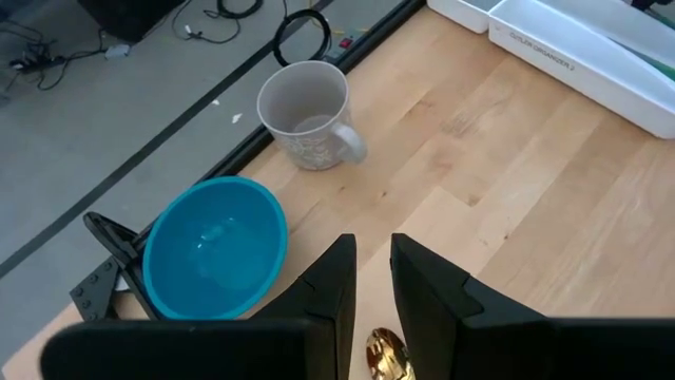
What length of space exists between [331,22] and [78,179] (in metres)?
1.515

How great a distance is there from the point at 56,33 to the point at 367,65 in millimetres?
2725

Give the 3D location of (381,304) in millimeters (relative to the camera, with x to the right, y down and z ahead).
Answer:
(42, 114, 352)

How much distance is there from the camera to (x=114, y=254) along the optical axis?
395 millimetres

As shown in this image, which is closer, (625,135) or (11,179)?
(625,135)

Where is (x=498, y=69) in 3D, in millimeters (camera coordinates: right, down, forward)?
(210, -165, 451)

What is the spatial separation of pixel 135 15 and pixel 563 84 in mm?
2352

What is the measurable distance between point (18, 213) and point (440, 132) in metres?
2.107

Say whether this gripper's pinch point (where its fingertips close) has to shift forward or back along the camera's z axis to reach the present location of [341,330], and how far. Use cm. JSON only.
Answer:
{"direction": "back", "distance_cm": 4.4}

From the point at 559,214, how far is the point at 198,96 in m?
1.777

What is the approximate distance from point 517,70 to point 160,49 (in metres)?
2.120

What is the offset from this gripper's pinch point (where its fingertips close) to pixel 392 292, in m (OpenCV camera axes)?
(0.045, 0.084, 0.245)

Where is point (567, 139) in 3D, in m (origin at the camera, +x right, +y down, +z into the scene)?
(0.263, -0.062, 0.392)

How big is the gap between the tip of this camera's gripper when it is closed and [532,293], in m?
0.294

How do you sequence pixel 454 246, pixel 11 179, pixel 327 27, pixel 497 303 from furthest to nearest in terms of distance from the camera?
pixel 11 179 > pixel 327 27 > pixel 454 246 > pixel 497 303

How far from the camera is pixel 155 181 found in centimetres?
157.6

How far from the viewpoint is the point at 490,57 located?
46.1cm

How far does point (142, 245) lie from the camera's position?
0.408 m

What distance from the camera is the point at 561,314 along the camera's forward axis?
1.044 feet

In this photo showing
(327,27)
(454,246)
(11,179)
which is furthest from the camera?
(11,179)

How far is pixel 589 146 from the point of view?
0.384 m

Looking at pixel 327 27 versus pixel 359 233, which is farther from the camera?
pixel 327 27

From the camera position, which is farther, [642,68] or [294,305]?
[642,68]

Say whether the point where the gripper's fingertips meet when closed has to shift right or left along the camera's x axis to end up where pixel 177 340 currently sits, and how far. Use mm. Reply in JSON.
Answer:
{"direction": "left", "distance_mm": 27}

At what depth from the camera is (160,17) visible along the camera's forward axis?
210.6 centimetres

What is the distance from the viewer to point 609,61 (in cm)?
39.5

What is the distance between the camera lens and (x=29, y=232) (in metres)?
1.594
